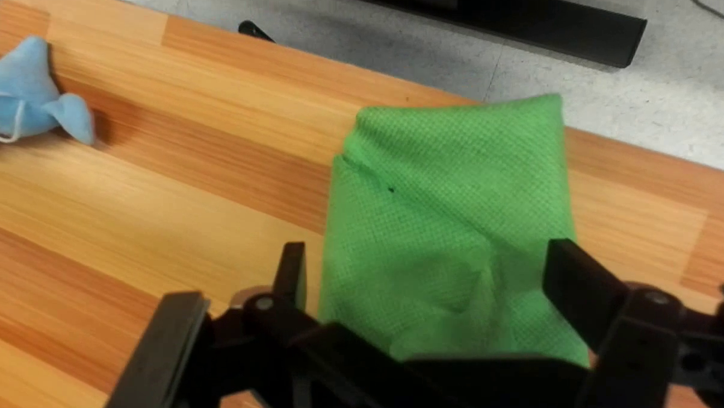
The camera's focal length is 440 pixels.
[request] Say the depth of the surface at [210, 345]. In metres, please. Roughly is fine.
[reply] 0.11 metres
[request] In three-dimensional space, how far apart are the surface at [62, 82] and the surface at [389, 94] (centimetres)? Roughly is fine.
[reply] 18 centimetres
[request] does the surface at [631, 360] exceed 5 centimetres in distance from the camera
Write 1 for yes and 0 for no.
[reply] 1
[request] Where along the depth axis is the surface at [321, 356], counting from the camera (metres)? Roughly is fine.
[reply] 0.09 metres
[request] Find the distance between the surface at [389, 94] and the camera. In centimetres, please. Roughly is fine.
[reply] 20 centimetres
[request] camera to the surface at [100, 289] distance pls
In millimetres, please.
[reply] 235 millimetres
